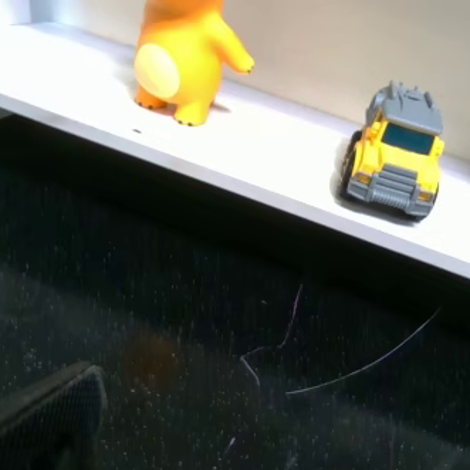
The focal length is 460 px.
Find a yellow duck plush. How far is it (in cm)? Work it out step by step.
Position in the image: (188, 40)
Edges: (135, 63), (253, 63)
Span in pixels = 253 - 135 = 118 px
Actual span ~ 8.7 cm
Distance = focal length * actual span / span in pixels = 460 * 8.7 / 118 = 33.9 cm
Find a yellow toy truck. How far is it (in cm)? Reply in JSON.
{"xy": [389, 168], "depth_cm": 28.9}
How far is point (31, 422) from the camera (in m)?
0.07
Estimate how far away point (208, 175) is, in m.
0.32
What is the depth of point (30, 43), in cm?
42.8
